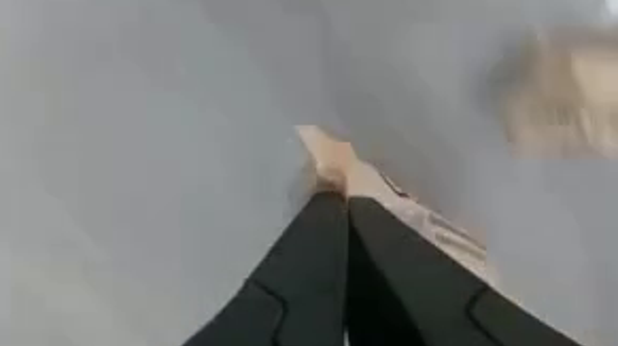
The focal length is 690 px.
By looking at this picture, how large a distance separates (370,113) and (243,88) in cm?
3.0

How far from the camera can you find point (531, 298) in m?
0.183

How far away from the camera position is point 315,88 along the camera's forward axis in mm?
158

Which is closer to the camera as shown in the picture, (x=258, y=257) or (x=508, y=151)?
(x=508, y=151)

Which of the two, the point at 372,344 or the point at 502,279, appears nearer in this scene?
the point at 372,344

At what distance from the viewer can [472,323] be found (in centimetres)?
6.9

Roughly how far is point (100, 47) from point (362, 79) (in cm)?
6.1

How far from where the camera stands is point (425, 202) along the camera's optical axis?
171mm

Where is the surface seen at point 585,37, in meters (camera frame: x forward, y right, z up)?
(0.148, 0.059, 0.029)

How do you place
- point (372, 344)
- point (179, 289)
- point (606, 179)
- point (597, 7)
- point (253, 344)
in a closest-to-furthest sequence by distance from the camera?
point (253, 344) < point (372, 344) < point (597, 7) < point (606, 179) < point (179, 289)

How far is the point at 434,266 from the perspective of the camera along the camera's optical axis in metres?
0.081

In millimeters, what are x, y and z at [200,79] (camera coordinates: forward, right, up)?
(159, -25, 22)

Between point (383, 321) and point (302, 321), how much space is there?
18 mm

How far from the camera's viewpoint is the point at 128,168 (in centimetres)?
17.2

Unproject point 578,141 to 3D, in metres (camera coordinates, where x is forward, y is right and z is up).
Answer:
(0.142, 0.055, 0.007)

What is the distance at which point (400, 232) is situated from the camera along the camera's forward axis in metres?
0.092

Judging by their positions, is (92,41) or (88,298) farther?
(88,298)

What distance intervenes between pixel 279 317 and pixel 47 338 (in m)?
0.156

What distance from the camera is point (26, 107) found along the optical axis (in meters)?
0.165

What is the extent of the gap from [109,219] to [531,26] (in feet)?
0.373

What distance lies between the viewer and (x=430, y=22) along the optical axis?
0.148m

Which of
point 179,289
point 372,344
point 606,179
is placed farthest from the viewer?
point 179,289

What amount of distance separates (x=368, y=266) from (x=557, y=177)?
9.5 cm
